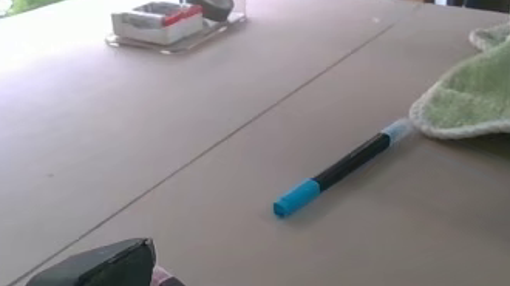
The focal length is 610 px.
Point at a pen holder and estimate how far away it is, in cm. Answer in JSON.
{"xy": [169, 6], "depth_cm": 60.6}
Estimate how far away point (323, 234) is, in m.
0.318
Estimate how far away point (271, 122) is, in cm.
43.5
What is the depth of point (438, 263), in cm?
29.6
